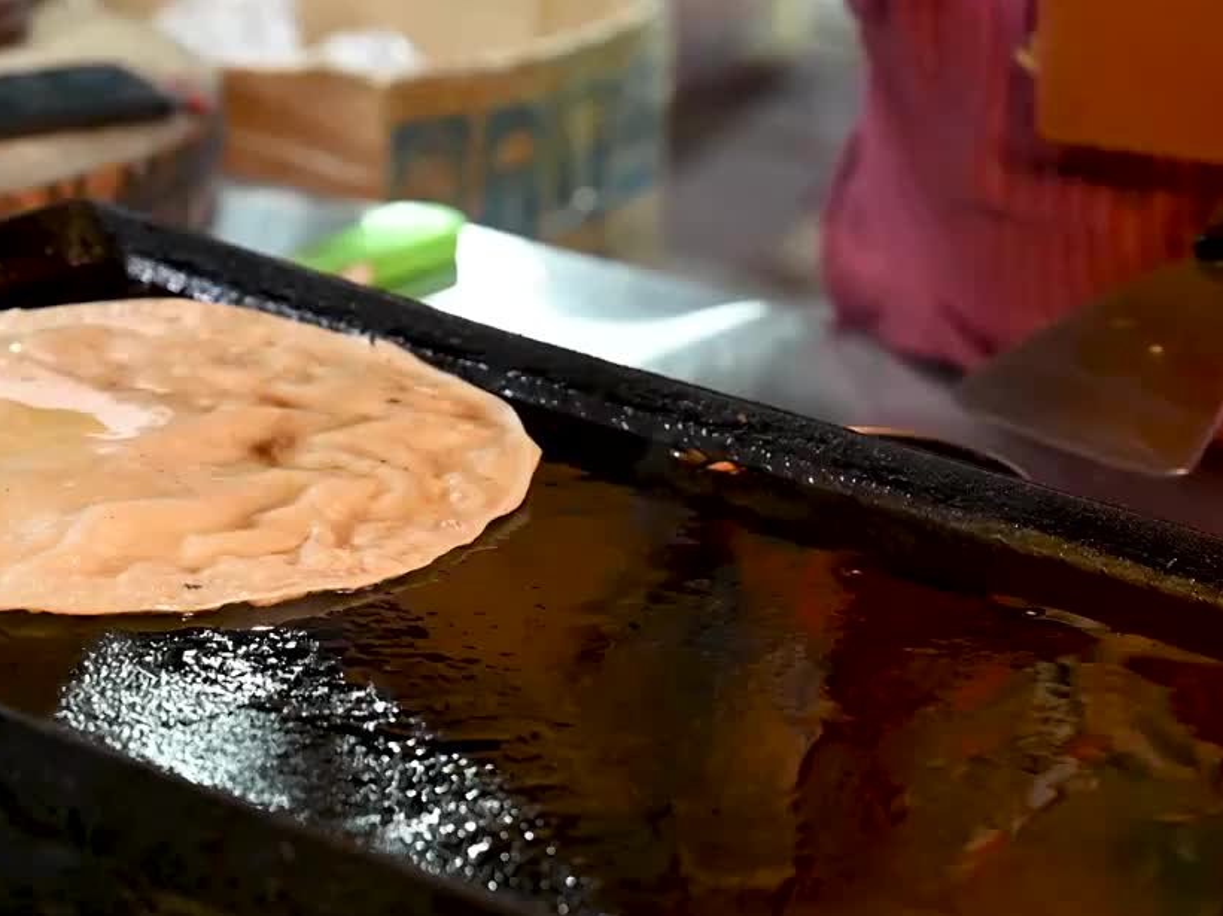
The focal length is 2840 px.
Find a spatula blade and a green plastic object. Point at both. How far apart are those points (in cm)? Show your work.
Spatula blade: pixel (1131, 370), depth ≈ 113.9 cm
Green plastic object: pixel (392, 246), depth ≈ 138.3 cm
Difference in the image plane ≈ 31.6 cm
Depth difference = 138.3 - 113.9 = 24.4 cm
Straight-line distance = √(difference in the image plane² + depth difference²) = √(31.6² + 24.4²) = 39.9 cm
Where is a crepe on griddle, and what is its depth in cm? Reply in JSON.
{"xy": [81, 459], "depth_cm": 100.3}
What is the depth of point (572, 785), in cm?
85.4
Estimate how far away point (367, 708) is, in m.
0.88
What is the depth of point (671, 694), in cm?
90.4
